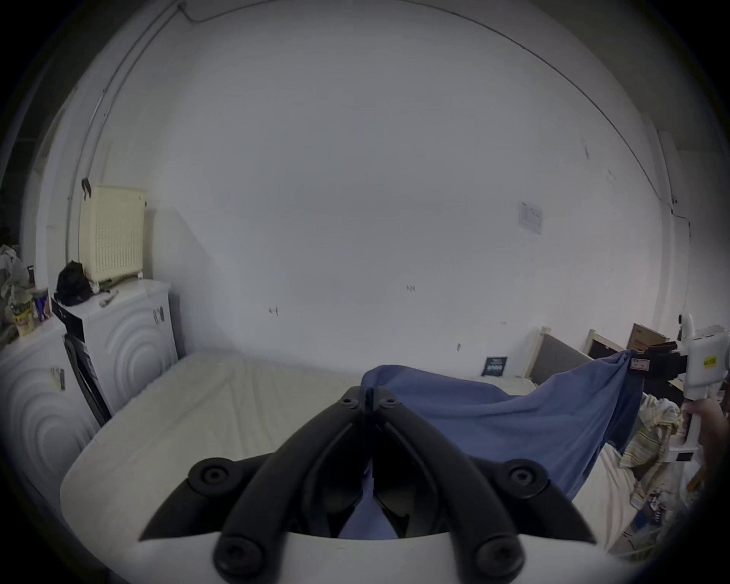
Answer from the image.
**Question:** I want to know how far pixel (475, 181) is from the camera. A rough figure will do. Tell me briefly.
**Answer:** Estimated at 0.91 m.

**Question:** If I'm looking through this camera, how far away is pixel (440, 264)? A rough figure will do. Tell me briefly.
**Answer:** Looks like 0.99 m.

**Question:** Report the depth difference of pixel (540, 269) with respect to pixel (463, 172). A rough figure will do. Tell me briefly.
**Answer:** Approximately 0.14 m.

**Question:** Estimate how far pixel (475, 181) lies from pixel (540, 269) in the physical scene. A rough figure will do. Tell me briefly.
**Answer:** About 0.67 m, straight-line.

**Question:** What depth does the camera see pixel (300, 358) at? A rough figure will do. Tell me briefly.
**Answer:** 1.05 m from the camera.

